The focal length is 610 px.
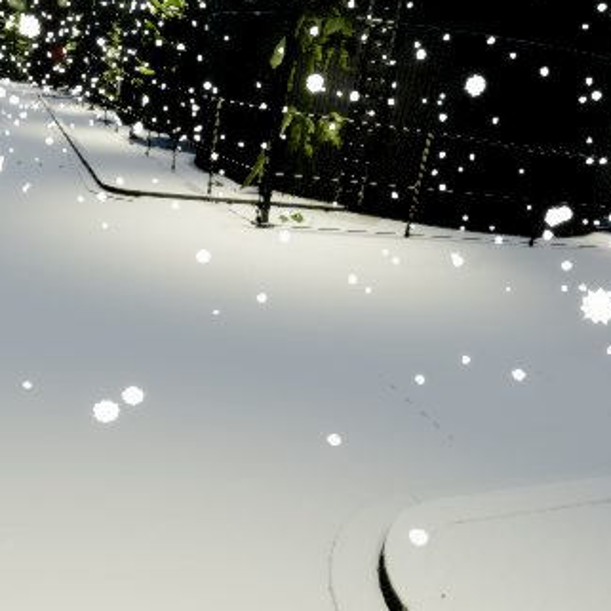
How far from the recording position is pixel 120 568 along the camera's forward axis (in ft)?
14.7

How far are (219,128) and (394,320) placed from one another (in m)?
16.0

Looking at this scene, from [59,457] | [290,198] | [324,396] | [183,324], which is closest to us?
[59,457]

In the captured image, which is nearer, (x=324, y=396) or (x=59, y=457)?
(x=59, y=457)

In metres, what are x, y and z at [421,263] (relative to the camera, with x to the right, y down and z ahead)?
(2.95, -1.04, 16.20)

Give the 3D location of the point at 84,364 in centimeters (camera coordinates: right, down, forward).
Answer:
(-287, 77, 764)

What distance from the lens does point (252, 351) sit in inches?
355

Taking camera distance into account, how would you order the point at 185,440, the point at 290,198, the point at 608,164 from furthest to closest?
1. the point at 608,164
2. the point at 290,198
3. the point at 185,440

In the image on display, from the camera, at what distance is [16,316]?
869 centimetres

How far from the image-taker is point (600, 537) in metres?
5.61

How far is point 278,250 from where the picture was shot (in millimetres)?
15336

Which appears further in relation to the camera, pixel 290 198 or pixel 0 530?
pixel 290 198

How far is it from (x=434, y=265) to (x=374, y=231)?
11.1ft

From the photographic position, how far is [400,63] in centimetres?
2041

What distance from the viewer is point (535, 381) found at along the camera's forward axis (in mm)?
9770

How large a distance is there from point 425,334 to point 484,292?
4.21 m

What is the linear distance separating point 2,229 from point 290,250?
6.73m

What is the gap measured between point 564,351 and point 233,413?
7072 millimetres

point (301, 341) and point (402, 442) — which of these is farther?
point (301, 341)

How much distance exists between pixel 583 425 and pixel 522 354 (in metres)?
2.46

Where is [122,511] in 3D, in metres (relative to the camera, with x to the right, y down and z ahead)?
(-1.61, 1.81, 5.12)

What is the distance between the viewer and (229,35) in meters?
23.8

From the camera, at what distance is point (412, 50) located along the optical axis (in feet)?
66.4
